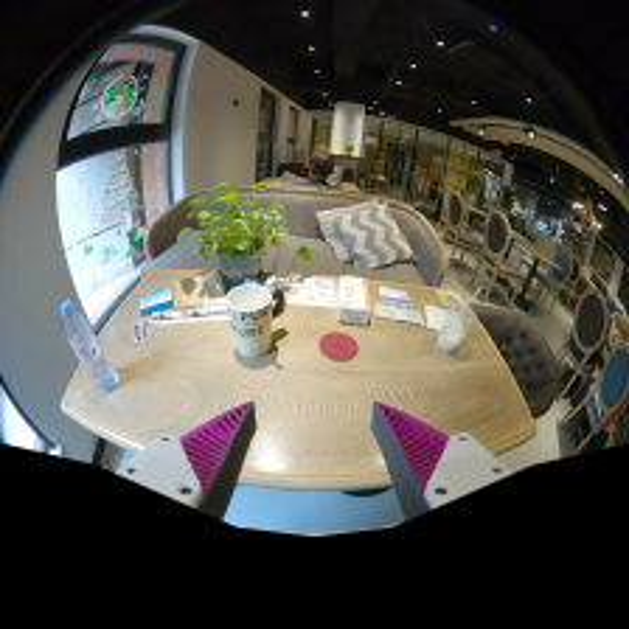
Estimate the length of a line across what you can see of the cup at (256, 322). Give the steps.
Physical size ~ 14.4 cm
Edge pixels: (256, 285), (256, 355)
Apparent size = 355 - 285 = 70 px
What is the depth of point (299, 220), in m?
1.592
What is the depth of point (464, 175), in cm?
486.1
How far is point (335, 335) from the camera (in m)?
0.583
